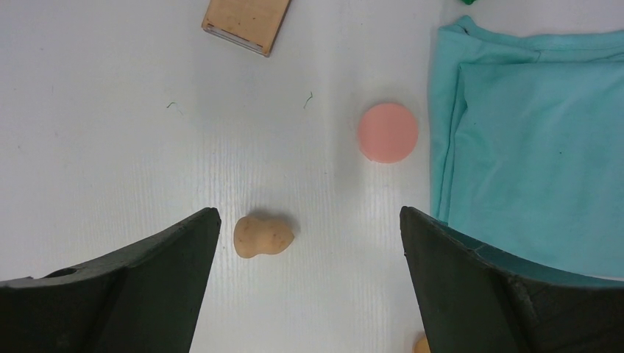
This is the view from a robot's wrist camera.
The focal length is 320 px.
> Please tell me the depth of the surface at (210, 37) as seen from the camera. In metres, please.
0.302 metres
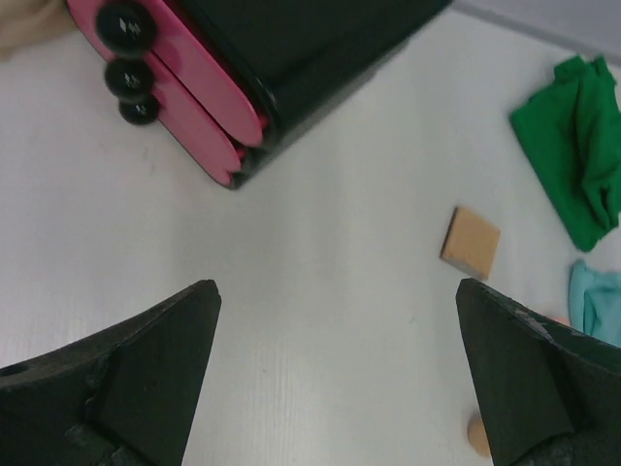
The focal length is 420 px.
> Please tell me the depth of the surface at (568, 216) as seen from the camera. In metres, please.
0.535 metres
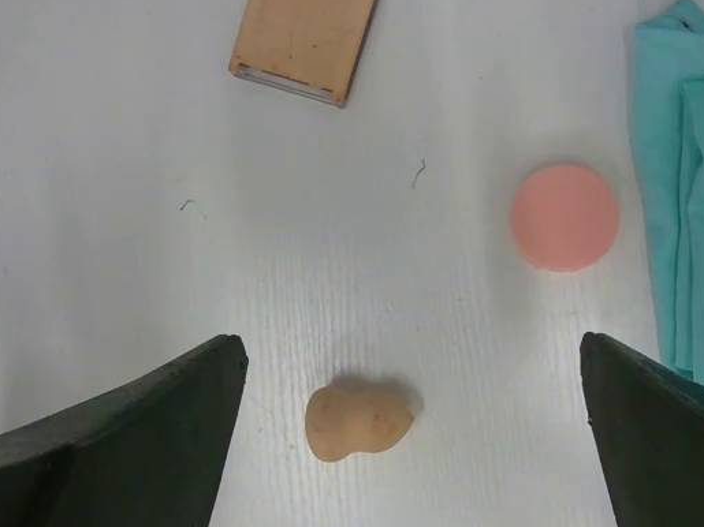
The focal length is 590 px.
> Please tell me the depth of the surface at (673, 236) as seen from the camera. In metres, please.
0.282 metres
